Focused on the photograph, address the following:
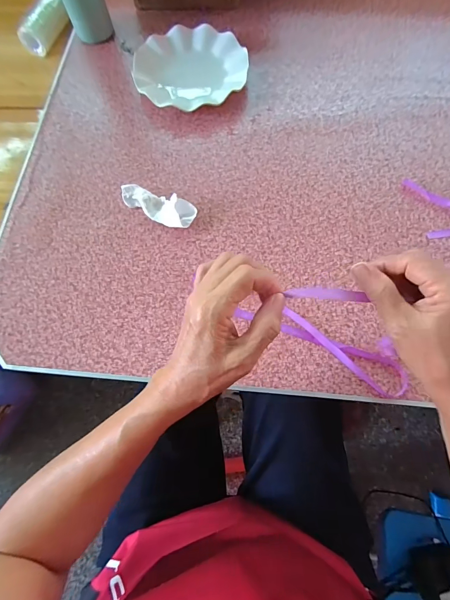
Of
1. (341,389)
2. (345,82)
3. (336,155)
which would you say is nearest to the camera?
(341,389)

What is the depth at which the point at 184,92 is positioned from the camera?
0.53 meters

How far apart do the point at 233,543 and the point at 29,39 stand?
0.81 m

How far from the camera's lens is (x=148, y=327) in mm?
389

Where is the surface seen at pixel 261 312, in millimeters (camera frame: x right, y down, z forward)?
(29, 10, 245)

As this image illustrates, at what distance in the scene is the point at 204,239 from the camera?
42.7 cm

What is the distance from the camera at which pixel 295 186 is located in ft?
1.48

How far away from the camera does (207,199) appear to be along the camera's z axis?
44.7 cm

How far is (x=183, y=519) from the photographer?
392 mm

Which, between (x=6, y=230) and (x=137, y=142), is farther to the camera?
(x=137, y=142)

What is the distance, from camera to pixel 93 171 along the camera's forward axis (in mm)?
466

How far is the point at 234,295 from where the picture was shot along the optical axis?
0.770 ft

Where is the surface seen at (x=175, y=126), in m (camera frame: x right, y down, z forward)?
(-0.077, -0.269, 0.489)

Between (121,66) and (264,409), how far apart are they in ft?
1.97

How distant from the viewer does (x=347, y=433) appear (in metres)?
1.03

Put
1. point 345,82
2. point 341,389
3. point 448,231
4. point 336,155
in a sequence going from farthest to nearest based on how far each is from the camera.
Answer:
point 345,82 → point 336,155 → point 448,231 → point 341,389

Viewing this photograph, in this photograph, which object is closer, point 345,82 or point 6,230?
point 6,230

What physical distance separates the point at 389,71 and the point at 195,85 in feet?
1.05

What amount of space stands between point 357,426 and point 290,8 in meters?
1.09

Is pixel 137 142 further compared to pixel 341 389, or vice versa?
pixel 137 142

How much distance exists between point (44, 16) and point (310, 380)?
740 mm

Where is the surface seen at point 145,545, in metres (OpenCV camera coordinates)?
(-0.093, 0.288, 0.369)
